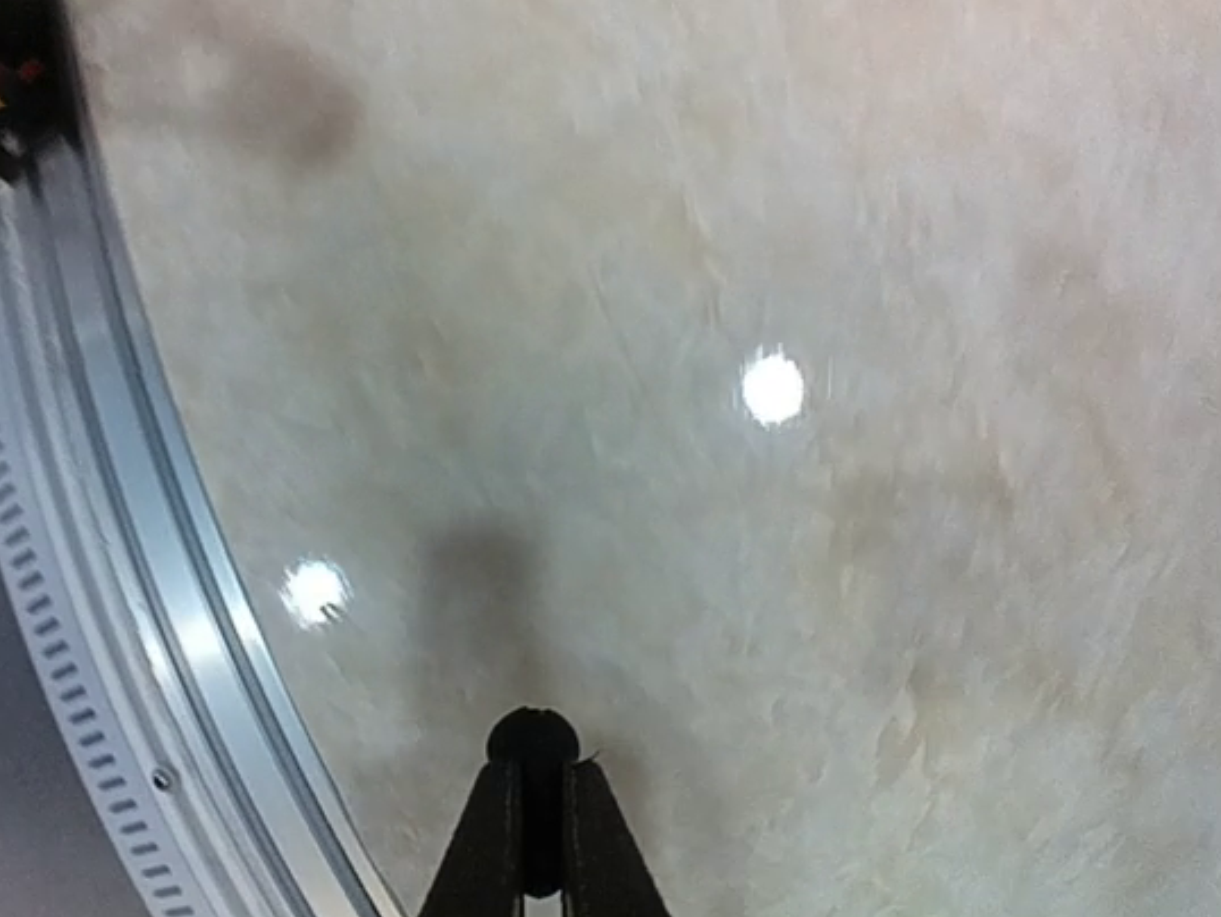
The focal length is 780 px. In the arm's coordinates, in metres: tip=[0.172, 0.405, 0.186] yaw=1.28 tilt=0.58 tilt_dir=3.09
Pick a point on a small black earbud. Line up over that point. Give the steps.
Small black earbud: pixel (532, 743)
Where the gripper would land: (539, 793)
Gap right in the image ≈ -0.002 m
Gap up in the image ≈ 0.006 m
Image right, in the arm's axes = (cos(yaw), sin(yaw)) = (cos(1.28), sin(1.28)) = (0.287, 0.958)
Image up, in the arm's axes = (-sin(yaw), cos(yaw)) = (-0.958, 0.287)
Move = gap right × image right + gap up × image up = -0.002 × (0.287, 0.958) + 0.006 × (-0.958, 0.287) = (-0.006, 0.000) m
New position = tip + move = (0.172, 0.405) + (-0.006, 0.000) = (0.166, 0.405) m
Length of the move = √((-0.006)² + 0.000²) = 0.006 m
Already lined up (within 0.02 m)? 0.006 < 0.02, so yes
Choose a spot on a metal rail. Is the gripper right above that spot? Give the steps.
Metal rail: pixel (73, 511)
Where the gripper would land: (539, 793)
Gap right in the image ≈ -0.233 m
Gap up in the image ≈ 0.032 m
Image right, in the arm's axes = (cos(yaw), sin(yaw)) = (cos(1.28), sin(1.28)) = (0.287, 0.958)
Image up, in the arm's axes = (-sin(yaw), cos(yaw)) = (-0.958, 0.287)
Move = gap right × image right + gap up × image up = -0.233 × (0.287, 0.958) + 0.032 × (-0.958, 0.287) = (-0.098, -0.214) m
New position = tip + move = (0.172, 0.405) + (-0.098, -0.214) = (0.074, 0.191) m
Length of the move = √((-0.098)² + (-0.214)²) = 0.235 m
Lined up (within 0.02 m)? 0.235 ≥ 0.02, so no
